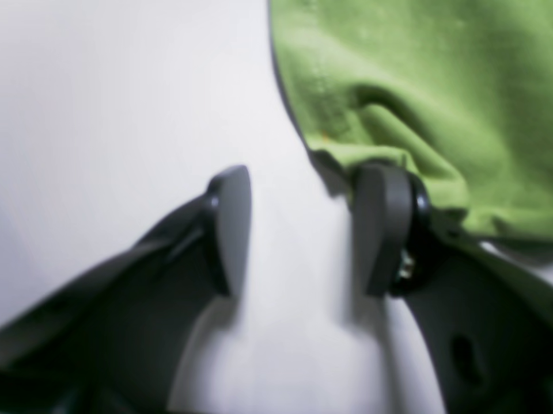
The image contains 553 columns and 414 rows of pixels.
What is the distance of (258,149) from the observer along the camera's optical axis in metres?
0.125

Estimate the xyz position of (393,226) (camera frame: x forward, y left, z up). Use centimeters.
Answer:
(8.1, -3.1, -0.5)

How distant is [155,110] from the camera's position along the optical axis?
133 mm

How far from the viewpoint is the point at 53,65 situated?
0.462 ft

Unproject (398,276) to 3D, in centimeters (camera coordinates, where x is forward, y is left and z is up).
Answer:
(9.0, -3.7, -2.1)

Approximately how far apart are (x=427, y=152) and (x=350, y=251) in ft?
0.153

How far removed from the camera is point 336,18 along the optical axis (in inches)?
4.77

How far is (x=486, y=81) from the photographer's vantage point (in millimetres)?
109

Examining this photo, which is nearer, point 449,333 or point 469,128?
point 449,333

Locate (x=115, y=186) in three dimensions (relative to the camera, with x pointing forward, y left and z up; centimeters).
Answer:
(13.6, 6.6, 0.9)

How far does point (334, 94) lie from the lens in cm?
11.2

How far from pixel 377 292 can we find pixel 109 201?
0.112 metres

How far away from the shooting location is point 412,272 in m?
0.087

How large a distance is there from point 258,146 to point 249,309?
0.065 metres

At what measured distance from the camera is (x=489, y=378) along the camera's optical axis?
5.9cm

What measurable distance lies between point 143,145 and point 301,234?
74mm

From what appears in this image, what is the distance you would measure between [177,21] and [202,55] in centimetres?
1.8

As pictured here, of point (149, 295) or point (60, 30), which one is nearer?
point (149, 295)

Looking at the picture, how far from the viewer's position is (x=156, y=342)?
75 mm

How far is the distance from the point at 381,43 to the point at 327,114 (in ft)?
0.118

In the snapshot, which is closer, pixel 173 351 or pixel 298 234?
pixel 173 351
